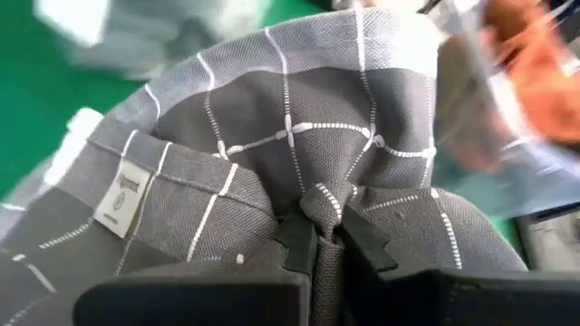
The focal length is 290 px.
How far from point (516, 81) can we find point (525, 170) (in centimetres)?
8.1

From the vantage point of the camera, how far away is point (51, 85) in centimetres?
24.1

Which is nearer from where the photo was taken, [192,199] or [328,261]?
[328,261]

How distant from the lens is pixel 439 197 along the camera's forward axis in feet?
0.321

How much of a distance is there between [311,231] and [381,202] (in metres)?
0.035

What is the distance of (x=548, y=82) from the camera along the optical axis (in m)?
0.257

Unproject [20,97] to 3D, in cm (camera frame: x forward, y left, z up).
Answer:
(22.6, 21.2, 5.2)

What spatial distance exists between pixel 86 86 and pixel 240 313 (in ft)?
0.958

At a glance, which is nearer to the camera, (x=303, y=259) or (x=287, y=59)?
(x=303, y=259)

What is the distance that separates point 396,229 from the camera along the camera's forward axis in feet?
0.312

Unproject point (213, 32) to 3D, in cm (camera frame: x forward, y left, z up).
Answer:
(24.9, 6.8, 11.3)

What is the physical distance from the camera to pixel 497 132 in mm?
241

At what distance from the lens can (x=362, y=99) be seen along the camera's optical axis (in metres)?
0.109

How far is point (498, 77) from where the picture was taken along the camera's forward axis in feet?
0.818

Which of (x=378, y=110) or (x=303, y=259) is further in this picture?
(x=378, y=110)

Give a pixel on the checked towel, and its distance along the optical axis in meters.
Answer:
(319, 201), 0.093 meters

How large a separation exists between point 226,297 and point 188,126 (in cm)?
10.3

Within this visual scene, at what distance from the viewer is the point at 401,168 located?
0.345 ft
